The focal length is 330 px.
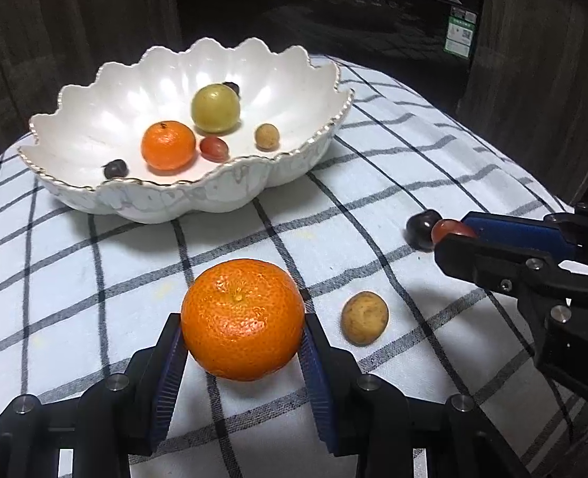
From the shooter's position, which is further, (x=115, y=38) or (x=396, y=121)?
(x=115, y=38)

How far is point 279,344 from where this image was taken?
10.1cm

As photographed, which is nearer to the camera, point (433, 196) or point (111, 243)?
point (111, 243)

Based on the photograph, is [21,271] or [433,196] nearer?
[21,271]

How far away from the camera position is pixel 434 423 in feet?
0.226

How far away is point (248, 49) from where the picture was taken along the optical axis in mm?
328

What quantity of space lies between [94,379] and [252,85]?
0.325 meters

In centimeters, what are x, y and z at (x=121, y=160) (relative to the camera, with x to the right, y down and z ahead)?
(-14.6, -6.9, 24.3)

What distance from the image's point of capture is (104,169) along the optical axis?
9.29 inches

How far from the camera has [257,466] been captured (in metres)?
0.123

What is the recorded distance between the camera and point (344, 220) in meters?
0.235

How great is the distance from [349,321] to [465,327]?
0.081 m

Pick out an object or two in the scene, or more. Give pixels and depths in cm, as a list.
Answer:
- scalloped bowl [161,202]: 16.7 cm
- checked cloth [61,280]: 18.1 cm

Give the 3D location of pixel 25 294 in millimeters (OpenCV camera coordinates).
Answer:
(-187, 40, 168)

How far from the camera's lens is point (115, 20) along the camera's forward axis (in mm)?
451

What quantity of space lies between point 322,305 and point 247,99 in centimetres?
25.2

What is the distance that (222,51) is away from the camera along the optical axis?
33.3 cm

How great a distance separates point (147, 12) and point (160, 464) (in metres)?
0.755
